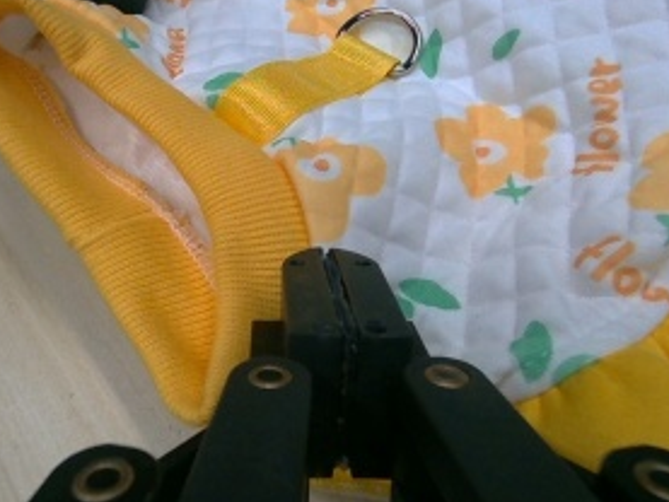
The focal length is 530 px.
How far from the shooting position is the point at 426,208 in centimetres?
10.2

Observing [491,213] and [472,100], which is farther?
[472,100]

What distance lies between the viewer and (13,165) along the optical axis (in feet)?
0.326

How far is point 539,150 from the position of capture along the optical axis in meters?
0.109

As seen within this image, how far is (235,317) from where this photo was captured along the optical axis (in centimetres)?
9.1

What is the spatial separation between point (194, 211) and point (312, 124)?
1.22 inches

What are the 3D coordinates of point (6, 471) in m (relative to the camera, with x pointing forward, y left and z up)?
(0.110, 0.074, -0.050)

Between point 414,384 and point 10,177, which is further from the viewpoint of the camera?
point 10,177

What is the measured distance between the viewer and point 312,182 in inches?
3.83

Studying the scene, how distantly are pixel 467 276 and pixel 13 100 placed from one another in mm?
97

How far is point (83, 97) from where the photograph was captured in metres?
0.109

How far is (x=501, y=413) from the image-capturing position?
0.206ft

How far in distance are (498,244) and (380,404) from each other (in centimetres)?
4.2

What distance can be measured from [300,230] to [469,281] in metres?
0.032

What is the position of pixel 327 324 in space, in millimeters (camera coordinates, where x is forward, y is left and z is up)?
(73, 1, -10)

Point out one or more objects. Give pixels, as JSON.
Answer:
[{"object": "ribbed band", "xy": [167, 213]}]

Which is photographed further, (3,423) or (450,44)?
(450,44)

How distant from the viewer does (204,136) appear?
0.325 feet
